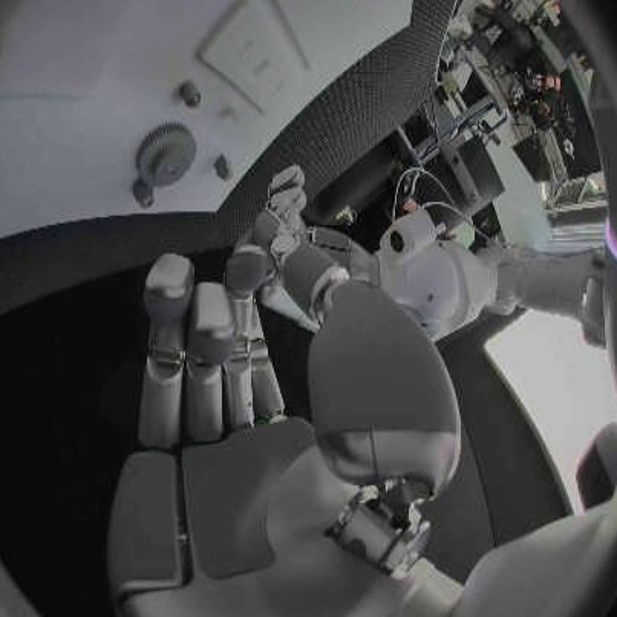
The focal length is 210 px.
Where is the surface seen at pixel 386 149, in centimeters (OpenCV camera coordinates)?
(51.4, -79.9, 112.0)

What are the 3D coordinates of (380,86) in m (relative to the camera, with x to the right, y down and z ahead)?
(0.136, -0.309, 0.272)

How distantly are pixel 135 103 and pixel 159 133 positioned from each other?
3.5 centimetres

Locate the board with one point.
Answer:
[65,58]

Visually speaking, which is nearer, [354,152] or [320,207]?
[354,152]

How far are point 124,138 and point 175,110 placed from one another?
47 millimetres

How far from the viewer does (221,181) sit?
259 millimetres

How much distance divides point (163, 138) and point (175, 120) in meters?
0.019

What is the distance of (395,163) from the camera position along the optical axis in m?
1.164

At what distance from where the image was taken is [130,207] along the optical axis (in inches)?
6.48

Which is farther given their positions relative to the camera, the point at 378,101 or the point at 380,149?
the point at 380,149

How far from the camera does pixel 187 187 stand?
217 mm

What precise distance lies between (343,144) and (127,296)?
0.524 meters

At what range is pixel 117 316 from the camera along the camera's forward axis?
0.858 ft

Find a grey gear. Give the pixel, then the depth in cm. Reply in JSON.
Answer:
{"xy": [164, 153], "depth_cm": 13.4}

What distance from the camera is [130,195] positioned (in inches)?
5.99

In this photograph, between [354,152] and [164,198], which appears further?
[354,152]

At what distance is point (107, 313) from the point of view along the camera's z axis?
241mm

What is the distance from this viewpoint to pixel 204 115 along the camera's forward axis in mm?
146
